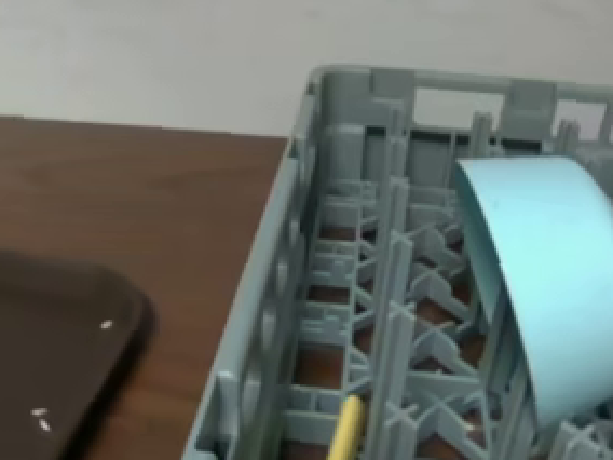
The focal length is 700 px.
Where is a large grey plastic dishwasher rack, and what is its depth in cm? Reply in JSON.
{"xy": [350, 299], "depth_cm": 39.0}
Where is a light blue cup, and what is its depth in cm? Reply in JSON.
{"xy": [551, 255], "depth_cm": 24.6}
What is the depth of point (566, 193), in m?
0.26
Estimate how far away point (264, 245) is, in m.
0.28
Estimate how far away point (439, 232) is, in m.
0.47
